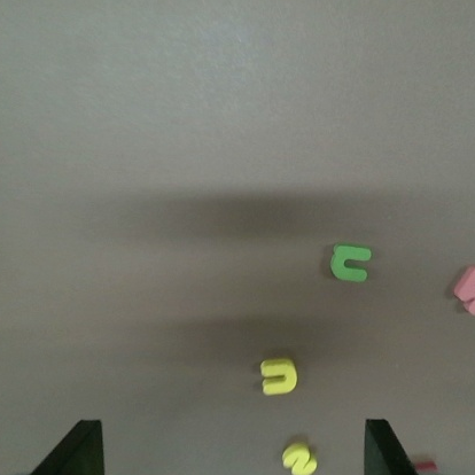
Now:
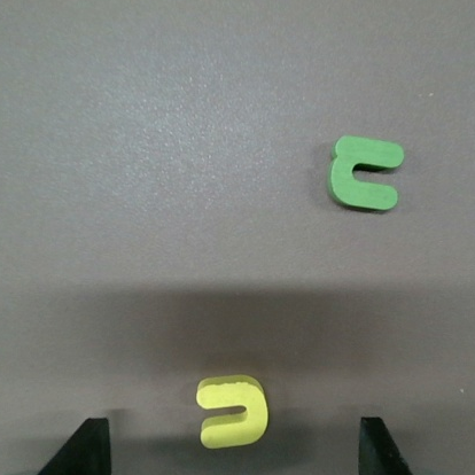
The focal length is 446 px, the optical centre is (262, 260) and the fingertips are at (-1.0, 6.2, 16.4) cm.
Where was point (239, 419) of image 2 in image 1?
[282, 381]
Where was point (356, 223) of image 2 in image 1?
[345, 288]
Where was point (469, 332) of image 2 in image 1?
[403, 337]
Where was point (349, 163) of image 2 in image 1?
[342, 259]
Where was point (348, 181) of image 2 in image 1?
[341, 268]
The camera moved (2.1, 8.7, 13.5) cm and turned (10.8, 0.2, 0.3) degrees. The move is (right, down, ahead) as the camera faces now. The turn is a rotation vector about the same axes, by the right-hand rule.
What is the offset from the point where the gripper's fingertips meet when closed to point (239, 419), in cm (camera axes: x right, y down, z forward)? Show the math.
In image 1: (282, 381)
Lens distortion: small
Corrected for the turn = (282, 381) rotated by (-10.8, -0.2, -0.3) degrees = (283, 477)
Parallax in y = 477 - 419 = 58 px
Pixels from centre = 477 - 260 = 217 px
Depth = (focal length * move down - pixels from centre * move ahead) / parallax = (446 * 8.7 - 217 * 13.5) / 58 = (3880.2 - 2929.5) / 58 = 950.7 / 58 = 16.4 cm
Right of the camera = (x - centre x) * depth / focal length = (239 - 262) * 16.4 / 446 = -0.8 cm
Down from the camera = (y - centre y) * depth / focal length = (419 - 260) * 16.4 / 446 = 5.8 cm
Offset = (right, down, depth) - fingertips = (-0.8, 5.8, 16.4) - (-1.0, 6.2, 16.4) = (0.2, -0.4, 0.0) cm
Between the fingers? yes
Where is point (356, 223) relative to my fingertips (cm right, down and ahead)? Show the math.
In image 1: (345, 288)
Lens distortion: small
Corrected for the turn = (345, 288) rotated by (-10.8, -0.2, -0.3) degrees = (346, 374)
Parallax in y = 374 - 223 = 151 px
Pixels from centre = 374 - 260 = 114 px
Depth = (focal length * move down - pixels from centre * move ahead) / parallax = (446 * 8.7 - 114 * 13.5) / 151 = (3880.2 - 1539) / 151 = 2341.2 / 151 = 15.5 cm
Right of the camera = (x - centre x) * depth / focal length = (356 - 262) * 15.5 / 446 = 3.3 cm
Down from the camera = (y - centre y) * depth / focal length = (223 - 260) * 15.5 / 446 = -1.3 cm
Offset = (right, down, depth) - fingertips = (3.3, -1.3, 15.5) - (-1.0, 6.2, 16.4) = (4.3, -7.5, -0.9) cm
Between the fingers? no
